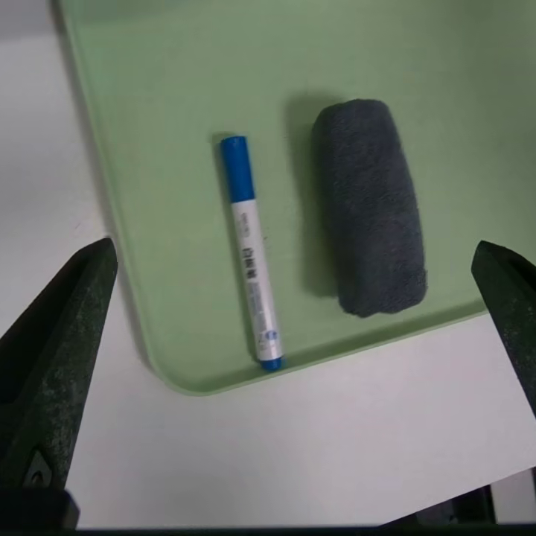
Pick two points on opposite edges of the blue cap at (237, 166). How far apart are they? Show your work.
Physical size: about 3.8 cm
Edge pixels: (231, 136), (244, 200)
Size in the image = sqrt((244 - 231)^2 + (200 - 136)^2) = 65 px
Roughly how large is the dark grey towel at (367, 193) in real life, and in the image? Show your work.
Physical size: about 12.2 cm
Edge pixels: (352, 100), (387, 312)
Size in the image = sqrt((387 - 352)^2 + (312 - 100)^2) = 215 px
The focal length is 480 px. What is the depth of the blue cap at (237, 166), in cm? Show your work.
Distance = focal length * physical size / size in the image = 480 * 3.8 / 65 = 28.1 cm
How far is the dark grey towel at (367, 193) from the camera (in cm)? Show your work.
Distance = focal length * physical size / size in the image = 480 * 12.2 / 215 = 27.2 cm
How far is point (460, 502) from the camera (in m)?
0.375
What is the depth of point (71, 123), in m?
0.274
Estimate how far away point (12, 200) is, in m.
0.271
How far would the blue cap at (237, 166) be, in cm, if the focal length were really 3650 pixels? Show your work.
Distance = focal length * physical size / size in the image = 3650 * 3.8 / 65 = 213.4 cm
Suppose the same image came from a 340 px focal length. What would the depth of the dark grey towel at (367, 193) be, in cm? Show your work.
Distance = focal length * physical size / size in the image = 340 * 12.2 / 215 = 19.3 cm
